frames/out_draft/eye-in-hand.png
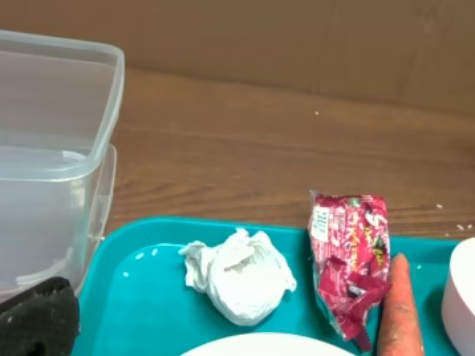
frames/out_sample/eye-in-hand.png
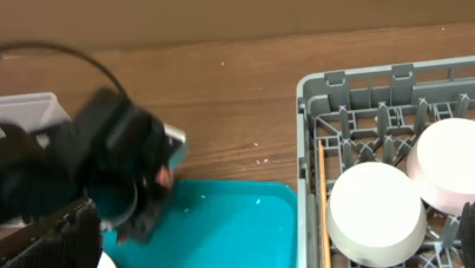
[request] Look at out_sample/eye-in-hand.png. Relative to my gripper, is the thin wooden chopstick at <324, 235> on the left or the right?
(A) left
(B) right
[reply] B
